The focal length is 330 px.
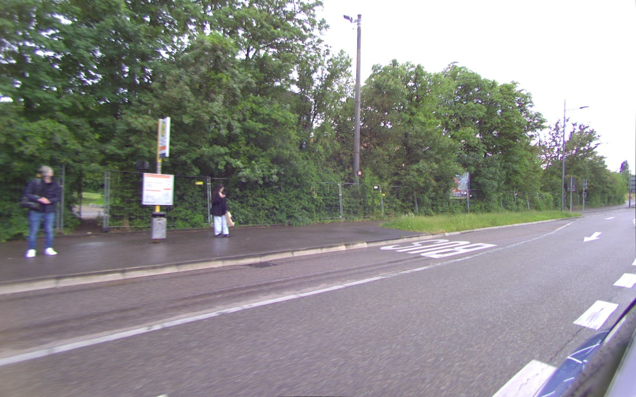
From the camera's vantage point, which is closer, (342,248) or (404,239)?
(342,248)

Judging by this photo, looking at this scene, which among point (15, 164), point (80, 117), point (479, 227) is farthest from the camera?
point (479, 227)

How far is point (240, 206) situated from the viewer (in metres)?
14.0

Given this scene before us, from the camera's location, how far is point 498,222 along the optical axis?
17.5m

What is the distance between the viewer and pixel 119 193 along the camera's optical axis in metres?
11.1

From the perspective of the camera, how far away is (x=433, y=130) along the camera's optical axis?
22750 millimetres

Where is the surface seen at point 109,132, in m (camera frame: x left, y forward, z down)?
(7.34, 11.81, -2.16)

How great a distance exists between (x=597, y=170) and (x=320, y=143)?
56.1m

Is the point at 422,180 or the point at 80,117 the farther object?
the point at 422,180

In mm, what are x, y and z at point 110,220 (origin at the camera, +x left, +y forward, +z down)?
(6866, 11108, 842)

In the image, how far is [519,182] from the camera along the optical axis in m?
34.8

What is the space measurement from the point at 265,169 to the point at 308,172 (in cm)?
214

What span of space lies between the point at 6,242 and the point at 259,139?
8.75m

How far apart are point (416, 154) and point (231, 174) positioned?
15.6 meters

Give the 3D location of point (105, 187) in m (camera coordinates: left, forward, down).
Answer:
(7.03, 11.08, -0.24)

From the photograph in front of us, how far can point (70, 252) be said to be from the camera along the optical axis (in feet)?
24.5

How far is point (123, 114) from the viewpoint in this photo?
10258 mm

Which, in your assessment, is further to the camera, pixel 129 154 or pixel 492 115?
pixel 492 115

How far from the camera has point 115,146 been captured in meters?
10.6

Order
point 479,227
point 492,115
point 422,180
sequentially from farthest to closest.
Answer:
point 492,115, point 422,180, point 479,227

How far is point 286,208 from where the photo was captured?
1497 centimetres

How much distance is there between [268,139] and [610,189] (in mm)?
69273

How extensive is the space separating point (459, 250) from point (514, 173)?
25870 mm
